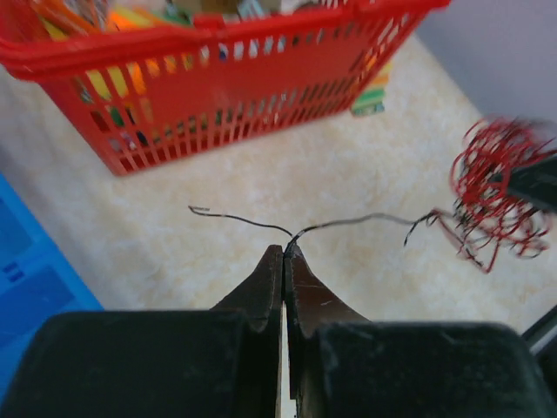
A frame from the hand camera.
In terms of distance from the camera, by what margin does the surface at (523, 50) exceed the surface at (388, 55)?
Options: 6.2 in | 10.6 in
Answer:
6.2 in
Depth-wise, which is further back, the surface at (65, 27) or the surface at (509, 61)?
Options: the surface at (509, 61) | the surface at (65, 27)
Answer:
the surface at (509, 61)
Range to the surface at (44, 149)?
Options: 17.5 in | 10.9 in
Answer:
17.5 in
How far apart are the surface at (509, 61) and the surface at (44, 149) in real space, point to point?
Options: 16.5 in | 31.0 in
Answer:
31.0 in
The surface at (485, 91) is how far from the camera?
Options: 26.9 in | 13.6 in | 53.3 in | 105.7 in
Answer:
26.9 in
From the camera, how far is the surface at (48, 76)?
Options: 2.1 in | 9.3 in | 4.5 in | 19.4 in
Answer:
9.3 in
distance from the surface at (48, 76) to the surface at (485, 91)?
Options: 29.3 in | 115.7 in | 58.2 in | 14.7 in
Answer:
29.3 in
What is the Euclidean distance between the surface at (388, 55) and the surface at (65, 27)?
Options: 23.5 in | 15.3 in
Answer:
15.3 in
